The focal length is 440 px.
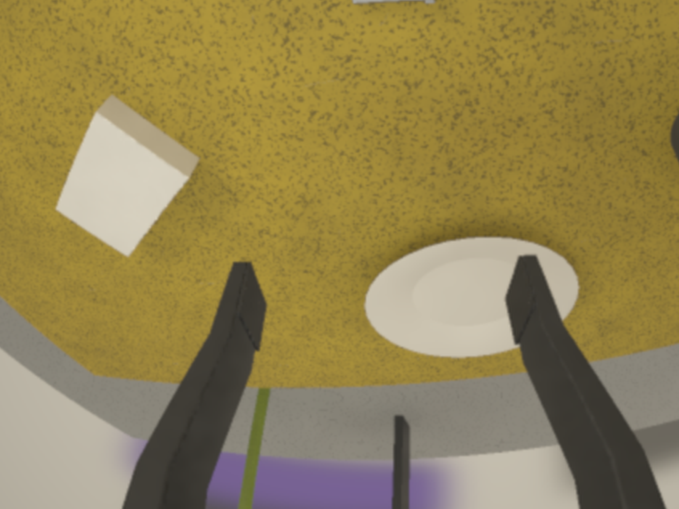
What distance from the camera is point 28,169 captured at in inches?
12.25

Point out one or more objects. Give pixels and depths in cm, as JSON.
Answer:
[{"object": "plate", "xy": [459, 296], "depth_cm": 36.3}, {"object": "box", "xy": [124, 177], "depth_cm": 27.4}]

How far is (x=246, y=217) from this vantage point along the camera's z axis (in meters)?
0.32

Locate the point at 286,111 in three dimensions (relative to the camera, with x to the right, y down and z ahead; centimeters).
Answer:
(-3.2, -8.2, 24.8)

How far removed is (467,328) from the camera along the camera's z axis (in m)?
0.40

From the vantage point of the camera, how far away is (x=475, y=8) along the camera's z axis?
0.610ft

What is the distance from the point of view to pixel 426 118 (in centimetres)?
24.0

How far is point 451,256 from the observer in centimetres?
31.4

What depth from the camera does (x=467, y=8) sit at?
187 millimetres

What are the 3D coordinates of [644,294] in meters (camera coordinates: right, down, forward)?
(0.284, 0.045, 0.349)

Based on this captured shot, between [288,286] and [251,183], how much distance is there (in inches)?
4.61

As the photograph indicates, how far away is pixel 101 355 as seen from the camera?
0.59 metres
